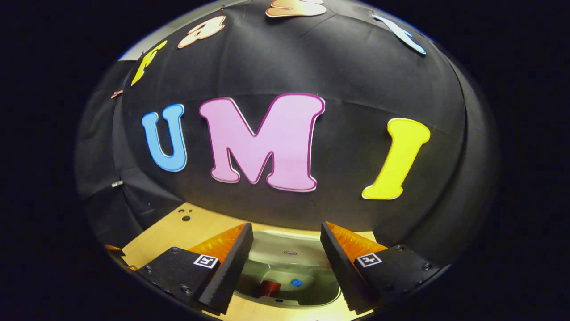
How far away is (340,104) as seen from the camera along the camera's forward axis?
0.946 feet

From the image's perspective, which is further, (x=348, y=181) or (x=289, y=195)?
(x=289, y=195)

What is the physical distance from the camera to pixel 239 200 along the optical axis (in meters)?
0.51

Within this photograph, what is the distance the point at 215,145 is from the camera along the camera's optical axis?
1.281ft

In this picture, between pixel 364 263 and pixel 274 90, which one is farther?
pixel 274 90

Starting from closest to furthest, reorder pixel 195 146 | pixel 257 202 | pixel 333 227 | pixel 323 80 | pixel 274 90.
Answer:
pixel 333 227 < pixel 323 80 < pixel 274 90 < pixel 195 146 < pixel 257 202

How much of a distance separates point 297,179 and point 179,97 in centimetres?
49.4

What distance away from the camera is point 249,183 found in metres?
0.44

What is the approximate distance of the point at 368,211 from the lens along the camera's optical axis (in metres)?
0.42

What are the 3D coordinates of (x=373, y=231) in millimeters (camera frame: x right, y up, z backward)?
(415, -370, -499)

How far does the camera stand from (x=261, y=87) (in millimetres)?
305

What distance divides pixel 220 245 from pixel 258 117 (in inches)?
12.46

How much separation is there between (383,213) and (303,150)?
1.351 ft

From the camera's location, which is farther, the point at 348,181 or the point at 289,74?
the point at 348,181

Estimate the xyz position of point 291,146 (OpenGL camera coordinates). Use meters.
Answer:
(0.017, 0.038, -0.350)

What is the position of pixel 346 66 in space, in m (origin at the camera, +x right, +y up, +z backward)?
(0.142, 0.252, -0.244)

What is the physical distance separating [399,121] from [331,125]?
7.19 inches

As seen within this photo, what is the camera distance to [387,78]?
22.6 centimetres

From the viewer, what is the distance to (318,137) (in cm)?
33.1

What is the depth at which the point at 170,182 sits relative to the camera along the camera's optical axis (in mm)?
557

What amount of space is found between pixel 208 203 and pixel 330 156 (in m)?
0.60

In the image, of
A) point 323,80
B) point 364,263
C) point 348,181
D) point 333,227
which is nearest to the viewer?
point 364,263

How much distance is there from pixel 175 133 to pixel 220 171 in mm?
233
